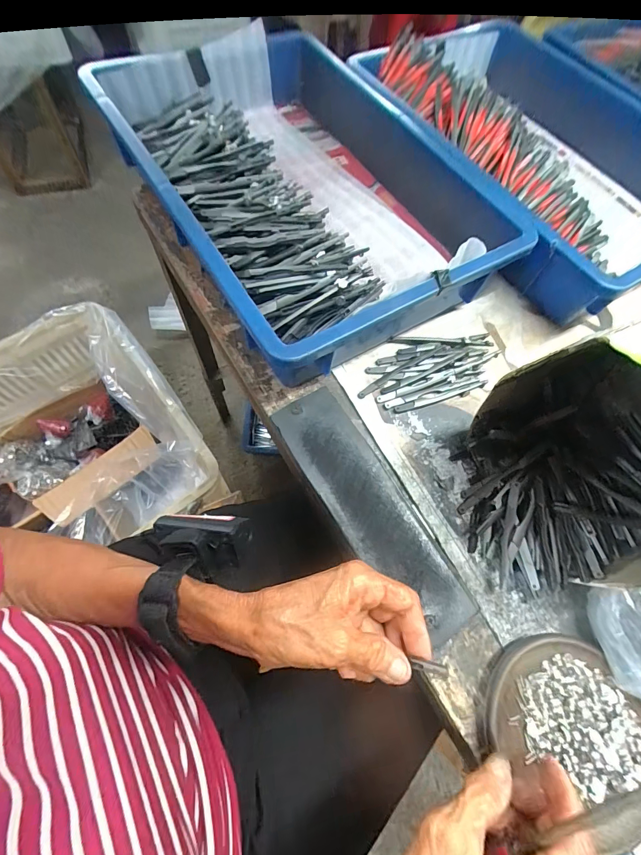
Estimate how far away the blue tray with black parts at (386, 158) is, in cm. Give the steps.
Edges: (80, 69), (534, 244)
Physical span: about 50.4 cm
Span in the image = sqrt((534 - 80)^2 + (244 - 69)^2) = 487 px
Focal length: about 370 px
Distance = focal length * physical span / span in the image = 370 * 50.4 / 487 = 38.3 cm
